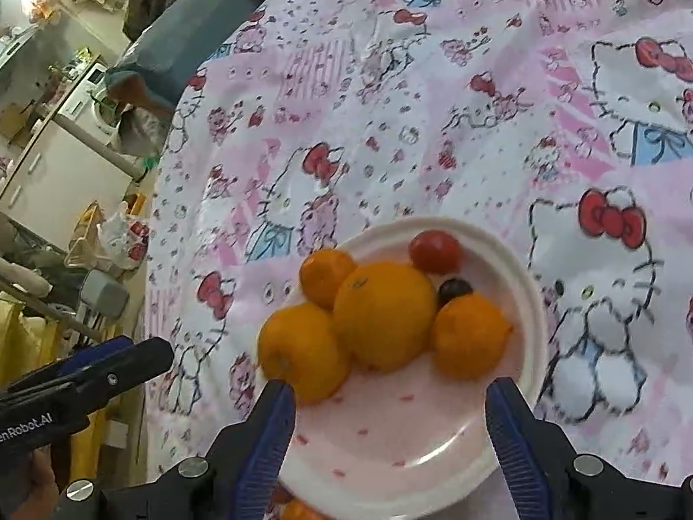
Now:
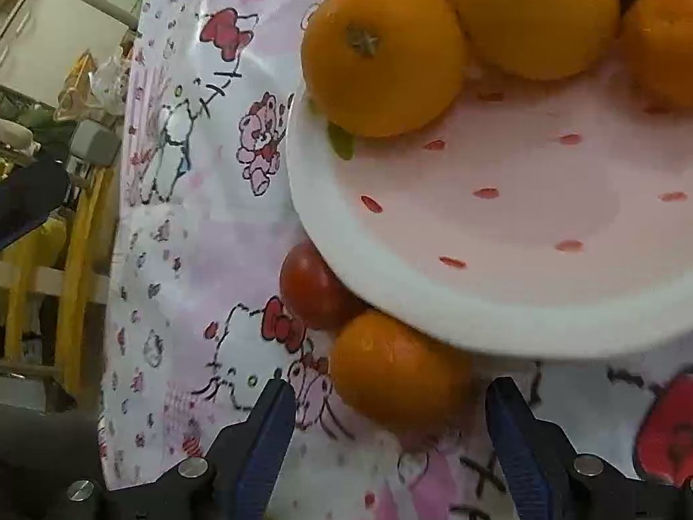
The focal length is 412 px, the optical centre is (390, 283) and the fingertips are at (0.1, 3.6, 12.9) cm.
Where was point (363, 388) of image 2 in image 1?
out of view
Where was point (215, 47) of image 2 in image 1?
[209, 308]
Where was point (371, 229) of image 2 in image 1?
[299, 454]
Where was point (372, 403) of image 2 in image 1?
out of view
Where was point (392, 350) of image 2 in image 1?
[307, 518]
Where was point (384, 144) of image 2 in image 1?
[307, 403]
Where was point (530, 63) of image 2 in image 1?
[379, 359]
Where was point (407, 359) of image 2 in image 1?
out of view
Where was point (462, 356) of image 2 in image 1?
out of view
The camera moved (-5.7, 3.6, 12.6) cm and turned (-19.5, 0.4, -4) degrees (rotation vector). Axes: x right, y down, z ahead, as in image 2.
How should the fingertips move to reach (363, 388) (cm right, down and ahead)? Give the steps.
In image 1: out of view, so can't triangulate
Depth: about 11.4 cm
Right of the camera = (x - centre x) * depth / focal length = (363 - 390) * 11.4 / 412 = -0.7 cm
Down from the camera = (y - centre y) * depth / focal length = (388 - 283) * 11.4 / 412 = 2.9 cm
From the fingertips = (right, down, depth) - fingertips = (-0.7, 2.9, 11.4) - (0.1, 3.6, 12.9) = (-0.8, -0.7, -1.5) cm
Between the fingers? maybe
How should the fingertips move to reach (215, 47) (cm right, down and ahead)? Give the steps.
In image 1: (209, 308)
Lens distortion: too large to triangulate
Depth: about 20.2 cm
Right of the camera: about -10.5 cm
Down from the camera: about -14.2 cm
From the fingertips = (right, down, depth) - fingertips = (-10.5, -14.2, 20.2) - (0.1, 3.6, 12.9) = (-10.6, -17.8, 7.3) cm
Between the fingers? no
